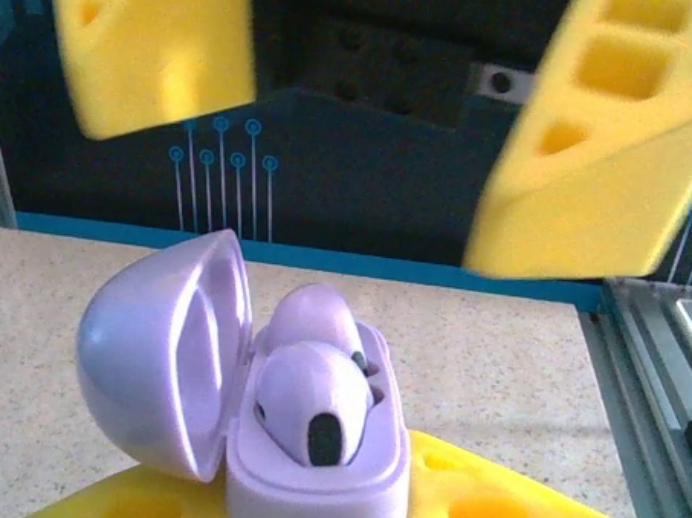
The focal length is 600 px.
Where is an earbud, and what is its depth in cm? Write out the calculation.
Pixel: (313, 398)
Endpoints: (314, 341), (314, 465)
Span in pixels = 465 − 341 = 124 px
Actual span ≈ 1.3 cm
Distance = focal length × actual span / span in pixels = 600 × 1.3 / 124 = 6.3 cm
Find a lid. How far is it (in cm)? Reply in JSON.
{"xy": [164, 332], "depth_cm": 5.8}
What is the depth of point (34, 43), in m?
0.65
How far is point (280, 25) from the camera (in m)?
0.15
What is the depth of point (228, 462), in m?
0.06
